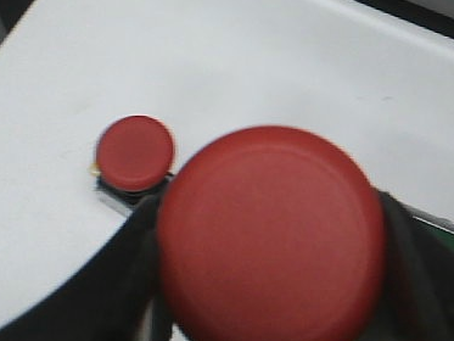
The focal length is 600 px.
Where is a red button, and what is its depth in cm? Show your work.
Position in the image: (270, 227)
Edge pixels: (161, 250), (384, 250)
Apparent span = 384 - 161 = 223 px
Physical span ≈ 3.8 cm
Depth = focal length × physical span / apparent span = 600 × 3.8 / 223 = 10.2 cm
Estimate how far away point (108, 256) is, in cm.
9.3
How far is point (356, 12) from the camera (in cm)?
42.8
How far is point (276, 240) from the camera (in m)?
0.101
